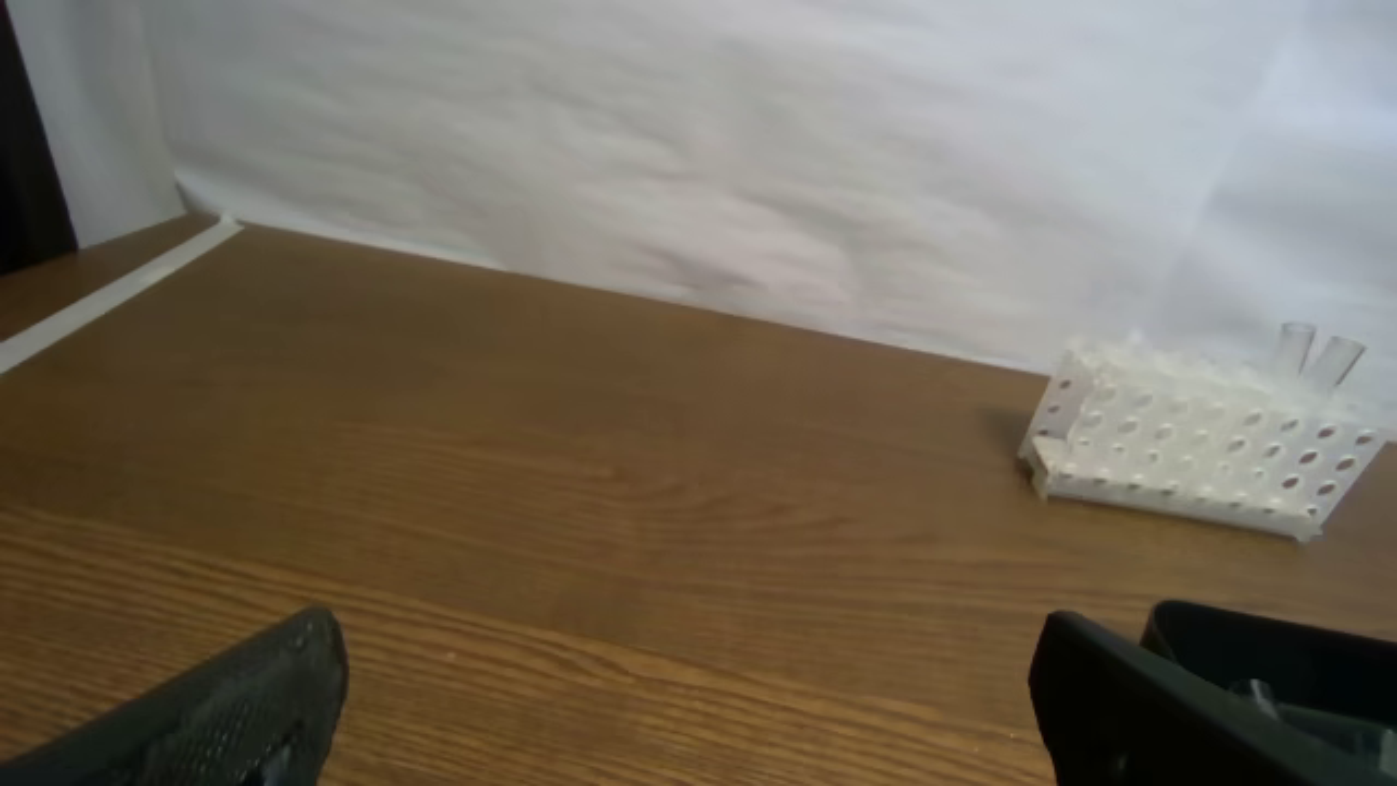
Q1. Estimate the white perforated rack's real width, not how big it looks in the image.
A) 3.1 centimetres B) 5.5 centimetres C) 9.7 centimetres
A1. C) 9.7 centimetres

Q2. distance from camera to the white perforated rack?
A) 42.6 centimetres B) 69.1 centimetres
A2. A) 42.6 centimetres

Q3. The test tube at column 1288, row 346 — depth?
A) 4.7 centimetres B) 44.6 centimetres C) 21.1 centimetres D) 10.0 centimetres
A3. B) 44.6 centimetres

